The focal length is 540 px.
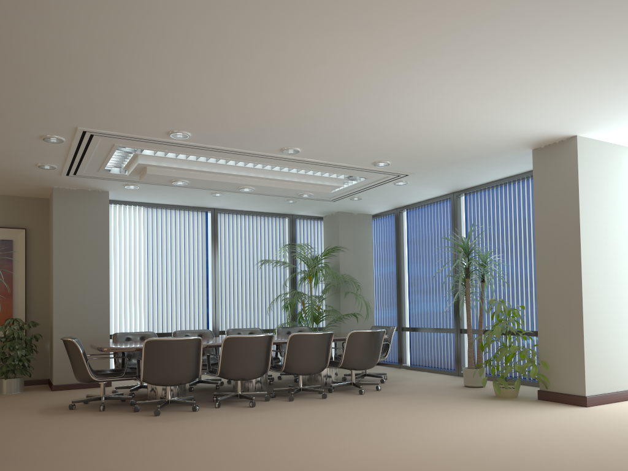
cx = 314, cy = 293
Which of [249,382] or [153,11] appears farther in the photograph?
[249,382]

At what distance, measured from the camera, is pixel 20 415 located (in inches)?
239

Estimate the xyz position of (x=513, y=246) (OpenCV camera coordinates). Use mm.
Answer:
(2982, -692, 8105)

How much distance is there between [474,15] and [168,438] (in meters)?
4.12

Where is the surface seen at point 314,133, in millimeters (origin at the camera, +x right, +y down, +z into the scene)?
(10, -1731, 5863)

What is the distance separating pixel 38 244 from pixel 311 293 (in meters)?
4.64

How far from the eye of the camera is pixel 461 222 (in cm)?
895

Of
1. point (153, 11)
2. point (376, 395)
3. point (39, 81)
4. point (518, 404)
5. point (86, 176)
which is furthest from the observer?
point (86, 176)

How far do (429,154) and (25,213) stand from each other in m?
6.42

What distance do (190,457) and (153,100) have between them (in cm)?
313

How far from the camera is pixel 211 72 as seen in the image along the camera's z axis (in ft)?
14.2

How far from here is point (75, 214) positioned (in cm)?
822

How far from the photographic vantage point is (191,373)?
6097 mm

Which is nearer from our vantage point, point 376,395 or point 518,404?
point 518,404

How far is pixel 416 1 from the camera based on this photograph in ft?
11.1

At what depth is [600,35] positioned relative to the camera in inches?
152

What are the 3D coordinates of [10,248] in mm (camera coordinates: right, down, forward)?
(-4802, -712, 8564)

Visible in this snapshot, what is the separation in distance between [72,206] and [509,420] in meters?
6.79

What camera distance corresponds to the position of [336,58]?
4.13 meters

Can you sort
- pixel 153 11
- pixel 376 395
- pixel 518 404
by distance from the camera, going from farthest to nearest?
pixel 376 395, pixel 518 404, pixel 153 11

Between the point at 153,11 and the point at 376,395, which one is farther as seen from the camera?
the point at 376,395

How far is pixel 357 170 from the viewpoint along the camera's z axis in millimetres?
7412

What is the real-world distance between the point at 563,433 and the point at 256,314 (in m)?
6.63
